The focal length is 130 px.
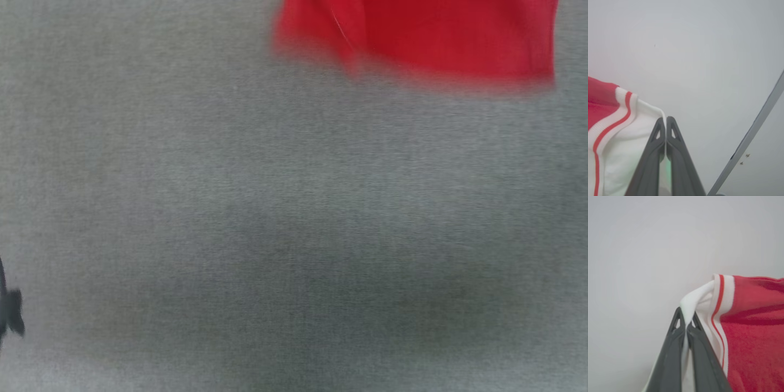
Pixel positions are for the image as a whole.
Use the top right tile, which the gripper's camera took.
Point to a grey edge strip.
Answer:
[774, 98]

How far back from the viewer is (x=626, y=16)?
0.187 m

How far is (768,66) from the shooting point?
0.889 feet

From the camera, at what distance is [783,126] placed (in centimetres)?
35.0

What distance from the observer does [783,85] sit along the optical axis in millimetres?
305

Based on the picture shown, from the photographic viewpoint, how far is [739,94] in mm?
278

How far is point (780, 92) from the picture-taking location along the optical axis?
30.9 centimetres
